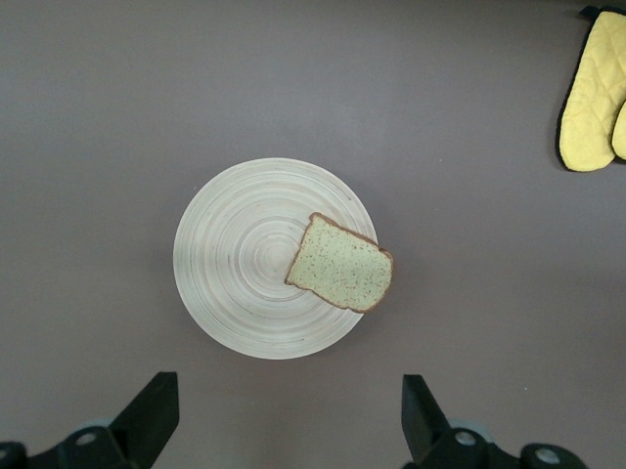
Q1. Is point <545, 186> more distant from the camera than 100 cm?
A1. No

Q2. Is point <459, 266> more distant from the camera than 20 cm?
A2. Yes

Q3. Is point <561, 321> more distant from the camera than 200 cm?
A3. No

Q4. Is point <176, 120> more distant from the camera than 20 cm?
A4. Yes

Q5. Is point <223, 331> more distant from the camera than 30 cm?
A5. Yes

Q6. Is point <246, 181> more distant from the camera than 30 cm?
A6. Yes

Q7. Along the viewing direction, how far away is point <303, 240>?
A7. 55.7 cm

